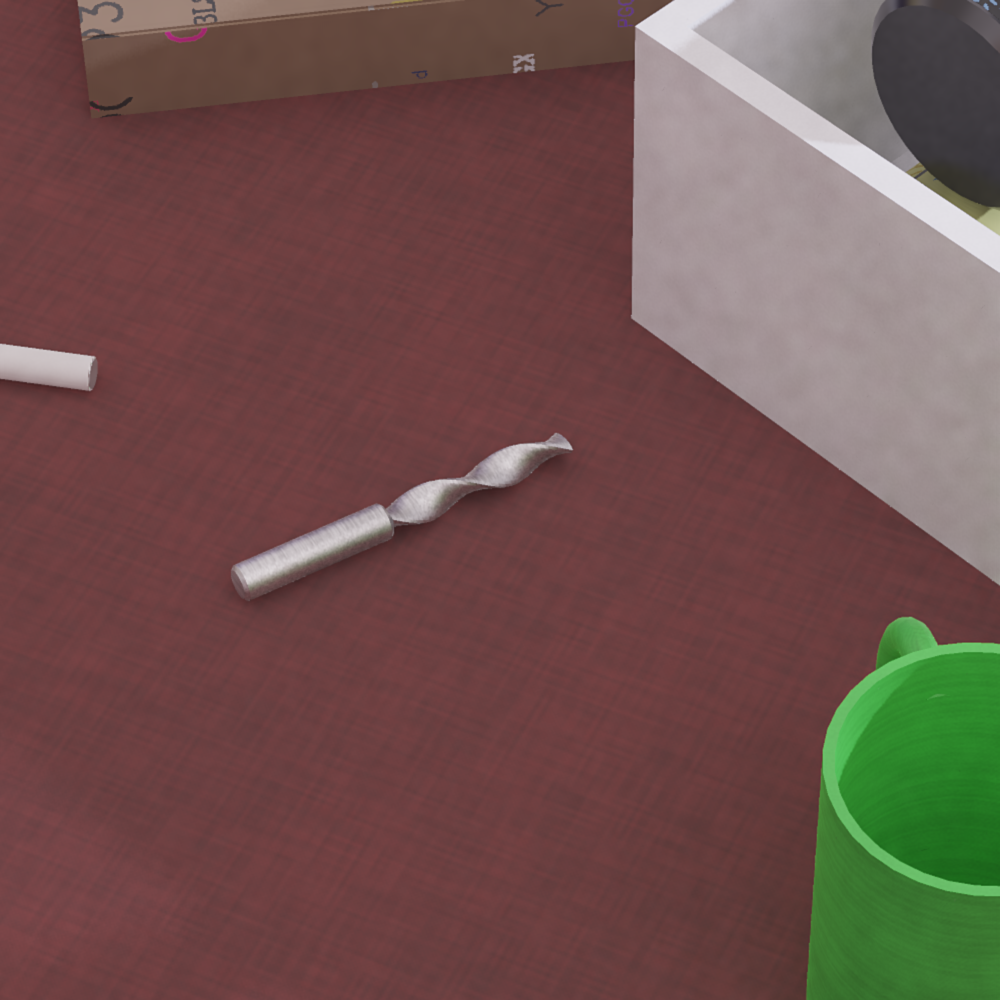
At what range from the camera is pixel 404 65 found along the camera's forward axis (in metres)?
1.358

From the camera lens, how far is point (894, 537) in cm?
122.9

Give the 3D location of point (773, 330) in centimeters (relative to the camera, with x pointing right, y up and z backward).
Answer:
(8.1, 5.0, -123.4)

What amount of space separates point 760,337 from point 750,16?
0.313 ft

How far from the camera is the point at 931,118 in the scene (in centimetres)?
119.8

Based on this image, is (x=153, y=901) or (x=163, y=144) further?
(x=163, y=144)

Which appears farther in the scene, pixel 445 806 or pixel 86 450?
pixel 86 450

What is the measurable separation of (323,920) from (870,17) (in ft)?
1.101

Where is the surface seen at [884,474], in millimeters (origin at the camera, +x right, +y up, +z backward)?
(113, 8, -1231)

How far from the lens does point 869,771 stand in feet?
3.564

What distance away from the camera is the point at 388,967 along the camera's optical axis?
1.128m

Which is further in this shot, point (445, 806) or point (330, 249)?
point (330, 249)

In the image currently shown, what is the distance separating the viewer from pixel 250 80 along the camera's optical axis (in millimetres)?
1353

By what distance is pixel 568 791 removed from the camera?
1168 mm

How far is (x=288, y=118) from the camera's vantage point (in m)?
1.354

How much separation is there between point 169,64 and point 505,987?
0.366 m

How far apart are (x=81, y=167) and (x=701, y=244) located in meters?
0.222
